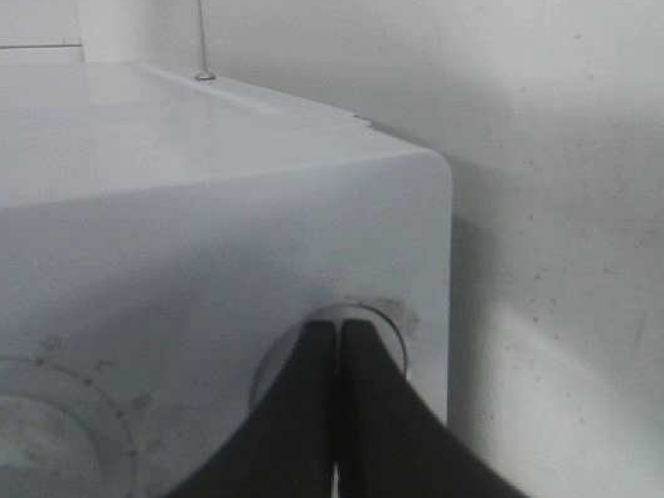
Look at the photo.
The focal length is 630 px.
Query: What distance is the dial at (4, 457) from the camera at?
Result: 87mm
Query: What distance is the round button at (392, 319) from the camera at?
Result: 131mm
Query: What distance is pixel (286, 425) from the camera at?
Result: 83mm
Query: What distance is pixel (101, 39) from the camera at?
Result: 658mm
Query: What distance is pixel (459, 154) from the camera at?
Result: 152mm
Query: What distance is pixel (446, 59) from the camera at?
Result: 150mm
